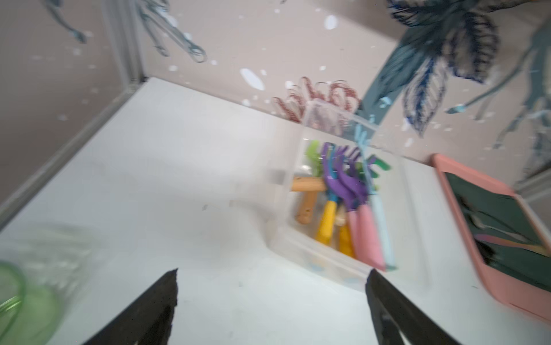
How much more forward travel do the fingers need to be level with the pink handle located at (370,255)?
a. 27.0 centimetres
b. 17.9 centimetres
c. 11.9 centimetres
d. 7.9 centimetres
c
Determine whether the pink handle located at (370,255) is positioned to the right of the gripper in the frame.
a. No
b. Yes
b
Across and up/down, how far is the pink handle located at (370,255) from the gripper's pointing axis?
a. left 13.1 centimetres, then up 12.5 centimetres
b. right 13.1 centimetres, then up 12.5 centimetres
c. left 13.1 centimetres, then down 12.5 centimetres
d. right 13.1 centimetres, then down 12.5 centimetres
d
